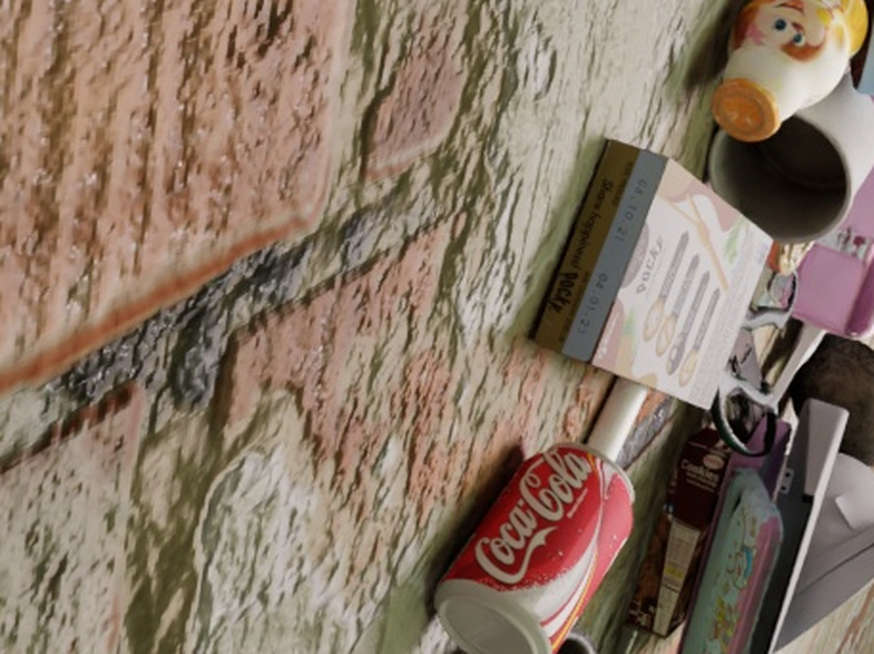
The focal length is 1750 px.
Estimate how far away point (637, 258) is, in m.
0.871
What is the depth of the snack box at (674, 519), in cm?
123.1
